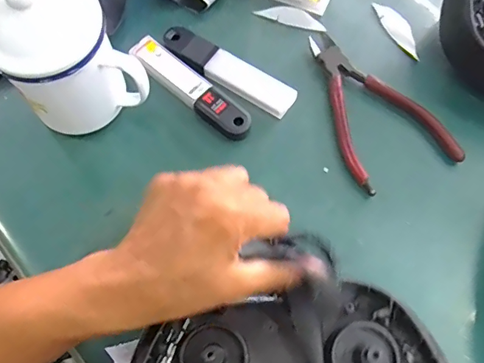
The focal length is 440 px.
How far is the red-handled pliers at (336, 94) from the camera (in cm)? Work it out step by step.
Edges: (312, 35), (372, 195)
Physical size parallel to the image plane ≈ 14.3 cm
Size in pixels = sqrt((372 - 312)^2 + (195 - 35)^2) = 171 px
Depth = focal length * physical size / size in pixels = 440 * 14.3 / 171 = 36.8 cm
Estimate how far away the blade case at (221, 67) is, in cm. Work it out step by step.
Edges: (164, 33), (291, 106)
Physical size parallel to the image plane ≈ 12.5 cm
Size in pixels = sqrt((291 - 164)^2 + (106 - 33)^2) = 146 px
Depth = focal length * physical size / size in pixels = 440 * 12.5 / 146 = 37.7 cm
